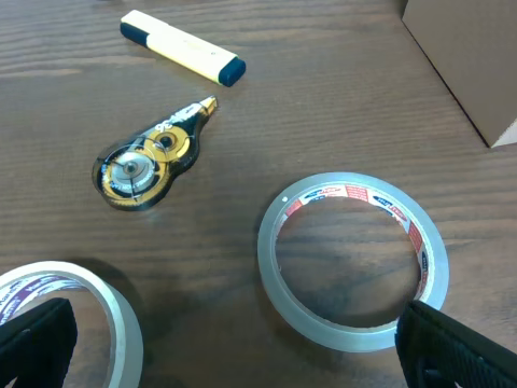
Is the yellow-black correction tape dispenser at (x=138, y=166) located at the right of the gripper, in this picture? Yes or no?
No.
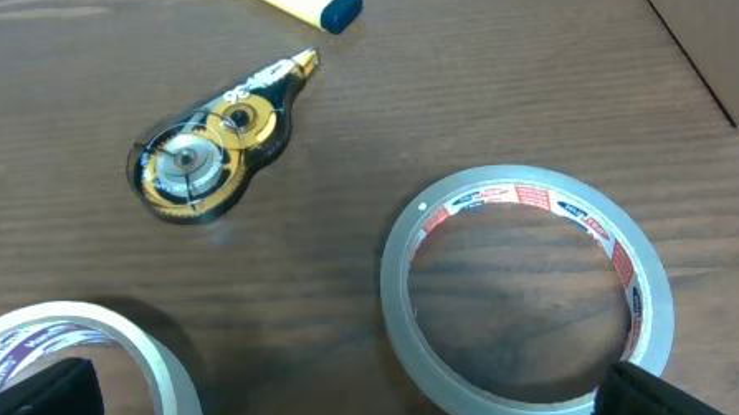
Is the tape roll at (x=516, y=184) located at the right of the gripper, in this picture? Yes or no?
Yes.
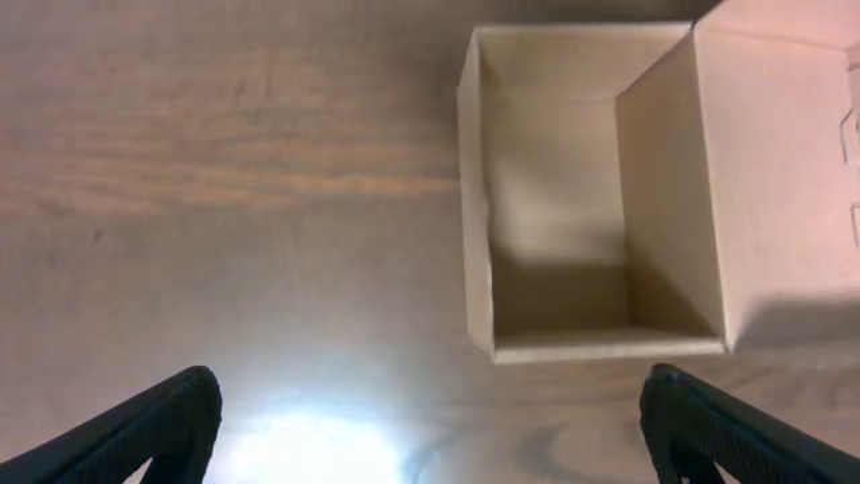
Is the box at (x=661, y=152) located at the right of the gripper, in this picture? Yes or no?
Yes.
